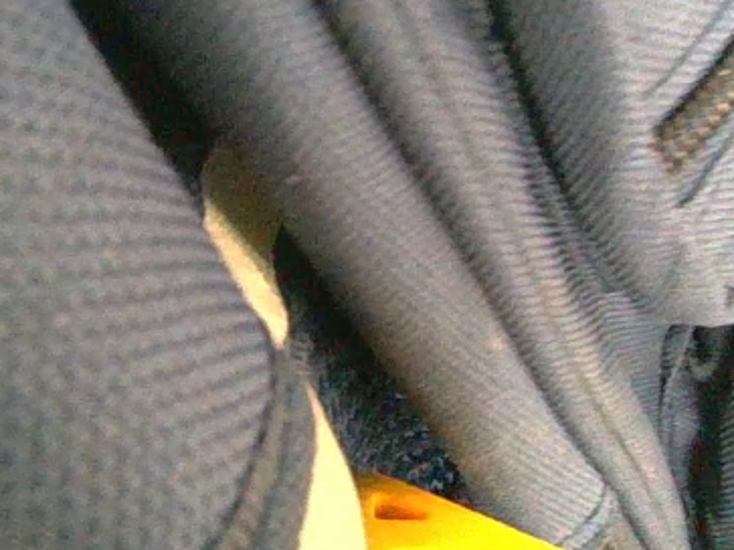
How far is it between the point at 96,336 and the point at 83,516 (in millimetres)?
11

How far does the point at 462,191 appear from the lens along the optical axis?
78 millimetres

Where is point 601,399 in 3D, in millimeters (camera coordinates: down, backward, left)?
(15, -100, -29)

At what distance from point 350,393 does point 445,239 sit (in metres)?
0.02

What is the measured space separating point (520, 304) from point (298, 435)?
0.04 meters

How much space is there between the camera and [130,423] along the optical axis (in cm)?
5.0

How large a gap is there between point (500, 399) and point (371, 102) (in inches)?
1.50

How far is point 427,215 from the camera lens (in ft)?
0.26

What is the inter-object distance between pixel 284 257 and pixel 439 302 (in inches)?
0.68

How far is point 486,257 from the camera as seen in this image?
0.08 meters

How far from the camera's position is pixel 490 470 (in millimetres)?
95

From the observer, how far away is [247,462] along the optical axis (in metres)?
0.06

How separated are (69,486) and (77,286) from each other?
1.2cm

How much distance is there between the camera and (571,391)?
9.6 cm

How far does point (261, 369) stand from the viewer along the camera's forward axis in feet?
0.20

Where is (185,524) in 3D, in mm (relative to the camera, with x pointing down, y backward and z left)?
(16, -52, 12)

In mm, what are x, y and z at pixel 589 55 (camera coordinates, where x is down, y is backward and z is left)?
(-21, -76, -21)

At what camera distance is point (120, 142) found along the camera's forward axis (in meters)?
0.05
